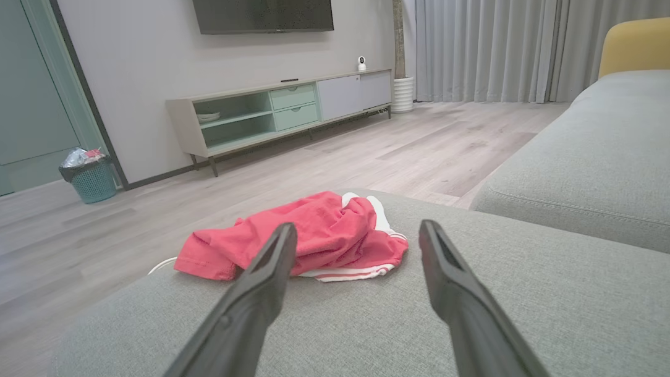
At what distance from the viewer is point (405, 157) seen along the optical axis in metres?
1.918

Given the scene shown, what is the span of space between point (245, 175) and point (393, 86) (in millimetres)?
2002

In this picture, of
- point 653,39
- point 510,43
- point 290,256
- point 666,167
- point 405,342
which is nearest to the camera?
point 290,256

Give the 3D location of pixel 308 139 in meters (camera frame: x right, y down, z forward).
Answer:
(-0.233, -0.436, 2.778)

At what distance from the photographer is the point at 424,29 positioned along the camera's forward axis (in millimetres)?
3802

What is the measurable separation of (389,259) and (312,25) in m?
2.826

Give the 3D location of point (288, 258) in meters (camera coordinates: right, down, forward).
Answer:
(-0.015, 0.023, 0.099)

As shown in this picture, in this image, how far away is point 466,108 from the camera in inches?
127.09

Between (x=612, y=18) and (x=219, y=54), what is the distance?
3340 mm

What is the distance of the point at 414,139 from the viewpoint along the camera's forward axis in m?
2.308

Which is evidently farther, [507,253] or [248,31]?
[248,31]

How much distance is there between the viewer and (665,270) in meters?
0.253

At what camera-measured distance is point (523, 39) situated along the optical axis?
10.011 ft

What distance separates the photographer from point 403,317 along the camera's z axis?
9.67 inches

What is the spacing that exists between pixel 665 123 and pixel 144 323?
1104 mm

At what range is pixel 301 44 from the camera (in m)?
2.773

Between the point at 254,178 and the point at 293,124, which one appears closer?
the point at 254,178
